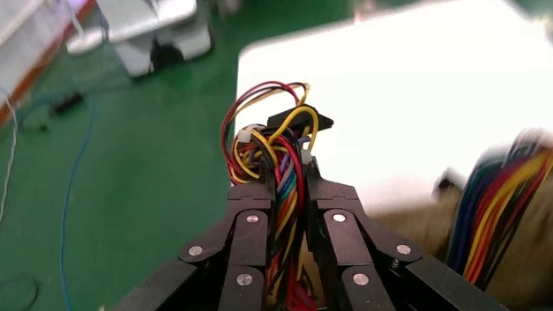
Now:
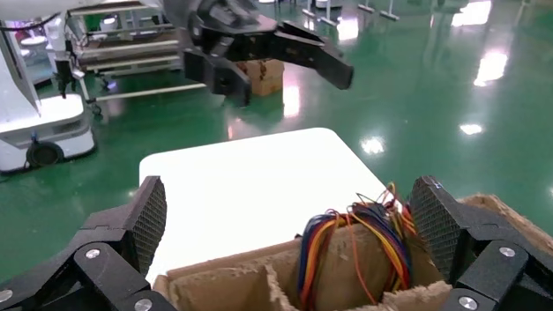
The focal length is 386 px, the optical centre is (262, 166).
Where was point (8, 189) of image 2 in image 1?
[139, 93]
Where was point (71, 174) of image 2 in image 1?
[192, 76]
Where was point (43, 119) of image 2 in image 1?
[161, 20]
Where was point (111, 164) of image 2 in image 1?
[229, 63]
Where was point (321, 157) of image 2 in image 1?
[482, 38]
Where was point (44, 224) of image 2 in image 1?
[170, 126]
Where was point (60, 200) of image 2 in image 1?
[183, 103]
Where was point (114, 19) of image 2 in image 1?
out of view
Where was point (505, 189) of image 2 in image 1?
out of view
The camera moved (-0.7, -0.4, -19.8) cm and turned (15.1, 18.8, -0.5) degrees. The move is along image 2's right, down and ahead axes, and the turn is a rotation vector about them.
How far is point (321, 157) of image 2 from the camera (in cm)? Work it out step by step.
Same point in image 1: (482, 38)
Lens distortion: small
Without the rotation = (482, 38) rotated by (-15.1, -18.8, 0.5) degrees = (330, 154)
Disparity in x = 330 − 321 = 9 px, too small to triangulate
Estimated depth ≈ 105.0 cm
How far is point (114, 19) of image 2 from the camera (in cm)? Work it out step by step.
Same point in image 1: out of view, so can't triangulate
Estimated depth ≈ 366.0 cm
